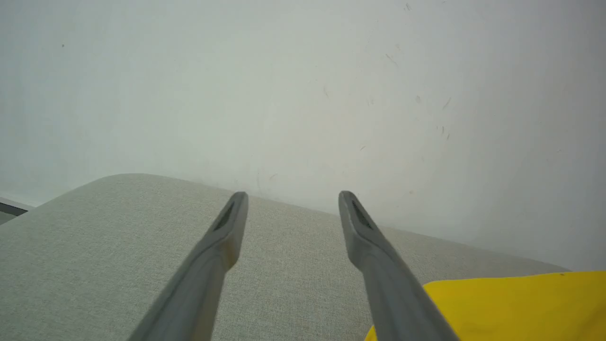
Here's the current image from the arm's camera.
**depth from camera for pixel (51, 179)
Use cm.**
~68.1 cm

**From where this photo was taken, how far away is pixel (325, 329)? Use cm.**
~22.7 cm

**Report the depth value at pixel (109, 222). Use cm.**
~31.3 cm

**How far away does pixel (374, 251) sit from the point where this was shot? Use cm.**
~7.4 cm

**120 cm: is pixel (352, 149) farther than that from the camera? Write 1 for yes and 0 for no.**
0

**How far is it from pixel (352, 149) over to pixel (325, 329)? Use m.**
~0.399 m

